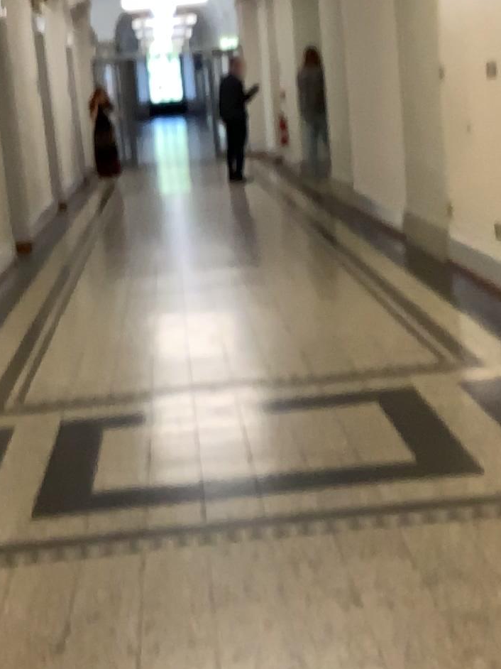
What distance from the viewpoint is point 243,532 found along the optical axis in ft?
12.4

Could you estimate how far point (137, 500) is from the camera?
410cm

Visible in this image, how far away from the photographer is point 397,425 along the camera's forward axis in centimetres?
471

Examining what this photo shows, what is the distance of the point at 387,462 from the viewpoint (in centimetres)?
432

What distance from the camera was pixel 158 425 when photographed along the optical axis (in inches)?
190

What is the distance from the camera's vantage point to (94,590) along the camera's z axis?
135 inches

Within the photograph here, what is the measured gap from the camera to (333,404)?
497cm
